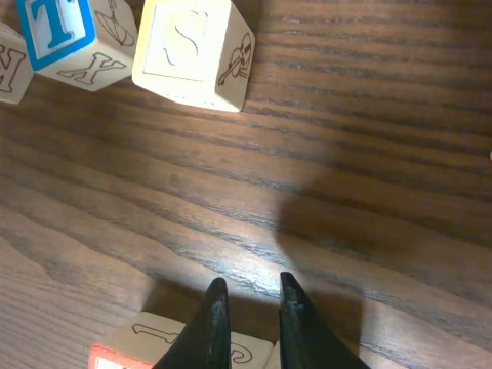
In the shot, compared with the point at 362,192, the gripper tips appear lower.
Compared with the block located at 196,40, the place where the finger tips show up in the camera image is lower.
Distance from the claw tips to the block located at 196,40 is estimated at 80 mm.
